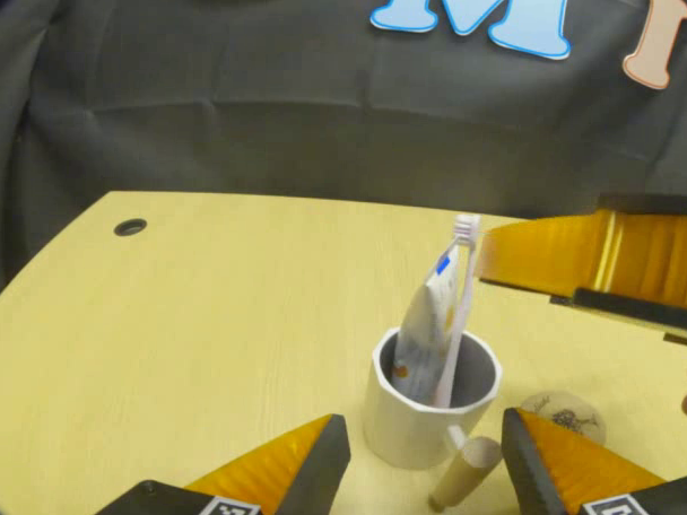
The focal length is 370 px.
Q: whether the point at (121, 310) is farther from the viewer than the point at (301, 255)
Return a boolean.
A: False
Q: What depth does the camera see the point at (272, 174) at? Answer in mm. Reply in plain English.
A: The point at (272, 174) lies at roughly 690 mm from the camera.
Q: I need the depth offset of the point at (257, 151) relative to the point at (542, 345), please. Answer in mm. Reply in plain English.
A: Taking the point at (542, 345) as the reference, the point at (257, 151) is farther away by 292 mm.
Q: Is the gap between the camera and the point at (636, 97) smaller than 300 mm? Return a boolean.
A: False
Q: Checking: how far is the point at (645, 389) from my camera right now? Answer in mm. Reply in plain English.
A: The camera's distance to the point at (645, 389) comes out to 294 mm.
Q: How long would a straight line from the point at (636, 97) to the point at (301, 255) be? Answer in mm. Reply in plain English.
A: Measured point to point, the point at (636, 97) and the point at (301, 255) are 773 mm apart.
Q: how far is the point at (121, 310) from the point at (272, 174) in real life
Answer in mm. Reply in plain English.
A: The 3D distance between the point at (272, 174) and the point at (121, 310) comes to 419 mm.
